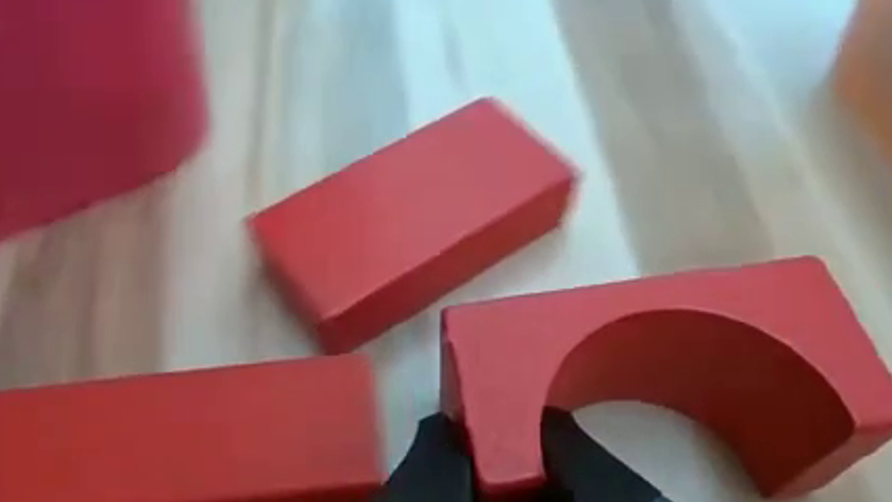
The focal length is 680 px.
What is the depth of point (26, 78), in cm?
12.7
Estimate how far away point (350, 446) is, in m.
0.10
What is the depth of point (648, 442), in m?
0.11
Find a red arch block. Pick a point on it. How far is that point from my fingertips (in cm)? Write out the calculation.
Where the fingertips would meet: at (479, 450), depth ≈ 10.9 cm
Red arch block: at (733, 344), depth ≈ 9.9 cm
Ahead = object depth - fingertip depth = 9.9 - 10.9 = -1.0 cm
Right of the fingertips ≈ 3.6 cm
Down from the fingertips ≈ -1.7 cm
Straight-line distance = sqrt(ahead^2 + right^2 + down^2) = sqrt((-1.0)^2 + 3.6^2 + (-1.7)^2) = 4.1 cm
